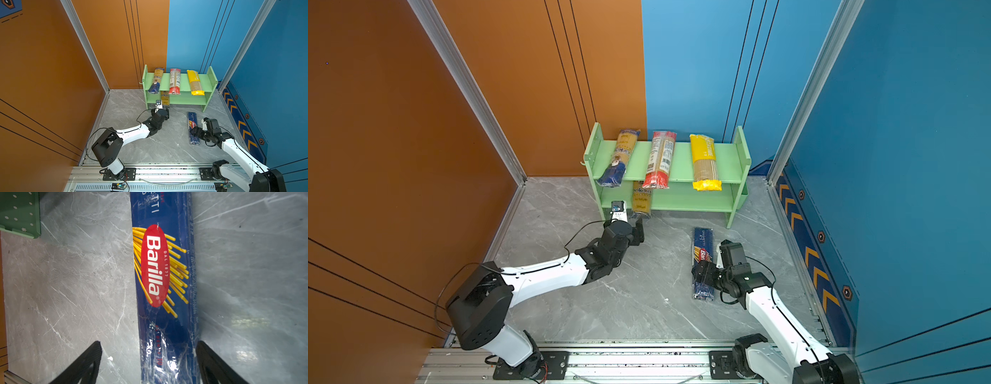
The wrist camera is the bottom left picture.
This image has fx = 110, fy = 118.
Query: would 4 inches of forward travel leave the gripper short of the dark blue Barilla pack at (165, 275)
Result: No.
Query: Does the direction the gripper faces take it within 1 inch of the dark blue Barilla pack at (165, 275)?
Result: No.
